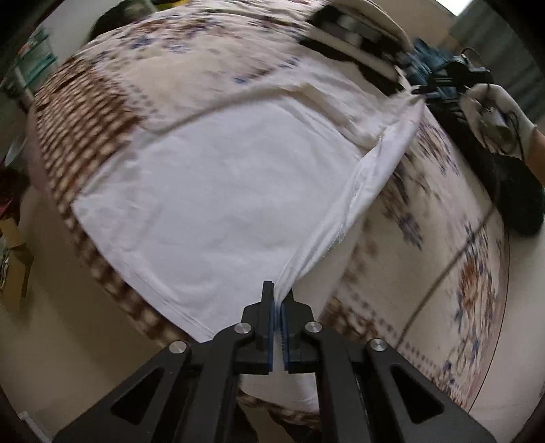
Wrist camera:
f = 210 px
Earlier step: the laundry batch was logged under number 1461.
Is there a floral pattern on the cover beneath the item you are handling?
Yes, the cover beneath it has a floral pattern.
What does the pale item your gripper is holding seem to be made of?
It seems to be made of soft fabric.
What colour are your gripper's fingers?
Black or dark grey
How far is the white garment seen at (218, 204) from me, looking through this camera? Answer in a sentence.
I'd say 0.211 m.
What distance separates the floral blanket seen at (443, 273) from the camera? Tell me briefly.
Approximately 0.282 m.
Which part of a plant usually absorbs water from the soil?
The roots usually absorb water from the soil.
What's the extra depth of the surface at (329, 190) beyond the surface at (196, 254)? Tell me briefly.
Approximately 0.055 m.
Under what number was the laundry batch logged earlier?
The laundry batch was logged under number 1461.
Can you tell how far the surface at (367, 92) is from the camera? Tell me briefly.
Roughly 0.350 m from the viewpoint.
